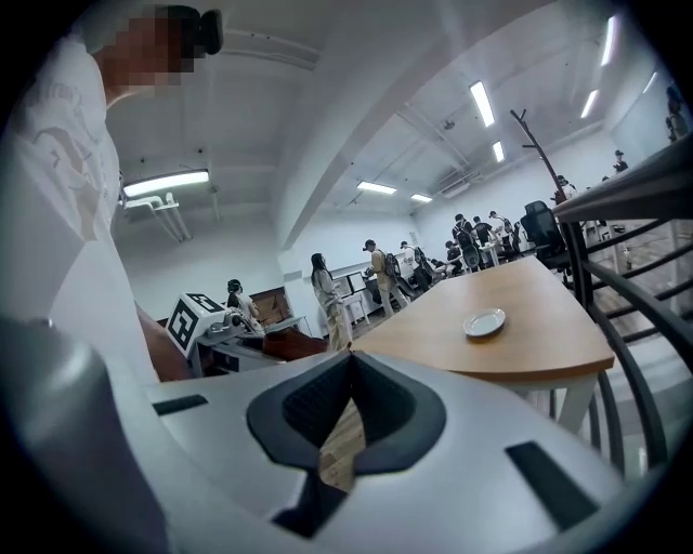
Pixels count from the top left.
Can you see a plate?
yep
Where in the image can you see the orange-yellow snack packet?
not found
